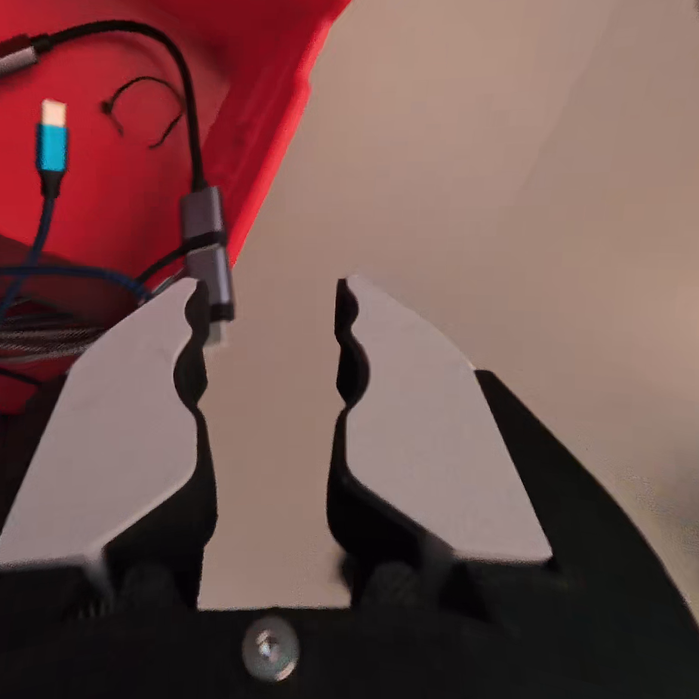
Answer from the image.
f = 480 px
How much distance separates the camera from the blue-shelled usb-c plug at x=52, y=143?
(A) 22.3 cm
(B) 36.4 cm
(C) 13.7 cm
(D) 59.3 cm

C

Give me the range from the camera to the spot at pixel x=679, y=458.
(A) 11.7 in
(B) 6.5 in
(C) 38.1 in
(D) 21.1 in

D

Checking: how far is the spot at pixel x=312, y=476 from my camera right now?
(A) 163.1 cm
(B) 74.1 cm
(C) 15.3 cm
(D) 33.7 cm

D

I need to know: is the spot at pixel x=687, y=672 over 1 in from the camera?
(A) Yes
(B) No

A

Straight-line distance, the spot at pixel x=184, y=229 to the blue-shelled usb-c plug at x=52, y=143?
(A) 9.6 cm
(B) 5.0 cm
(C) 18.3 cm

B

